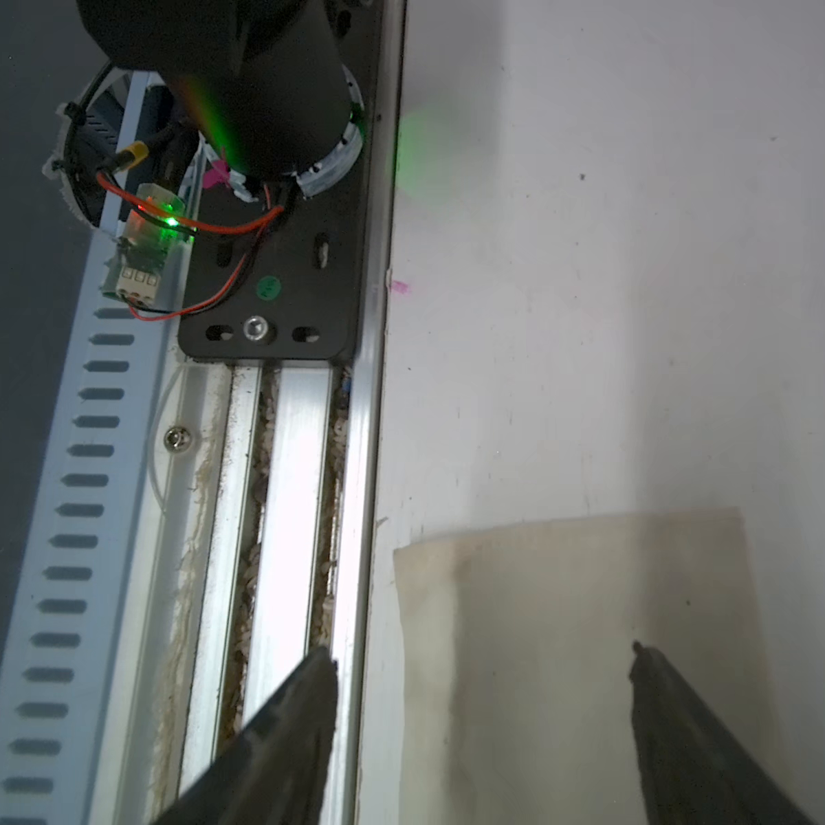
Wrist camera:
To centre the off-white canvas glove at (568, 592), which direction would be counterproductive to pan, left or right?
Answer: left
In a mirror-image copy of this picture, where would the aluminium rail at (298, 465) be relative to the off-white canvas glove at (568, 592): left or right?
Answer: right
